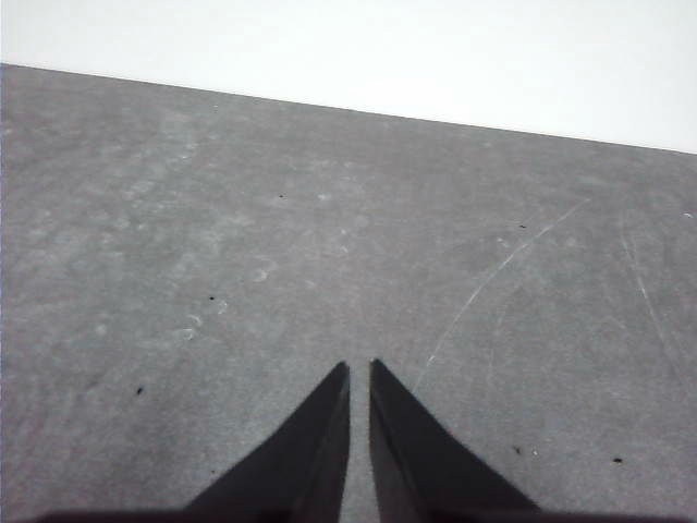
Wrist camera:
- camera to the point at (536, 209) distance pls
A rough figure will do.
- Roughly 50 cm from the viewpoint.
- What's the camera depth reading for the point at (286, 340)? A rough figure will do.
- Roughly 30 cm.
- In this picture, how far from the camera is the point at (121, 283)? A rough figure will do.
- 33 cm, roughly.
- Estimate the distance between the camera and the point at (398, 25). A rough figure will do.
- Close to 64 cm.
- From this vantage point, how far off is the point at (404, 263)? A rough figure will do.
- I'd say 39 cm.
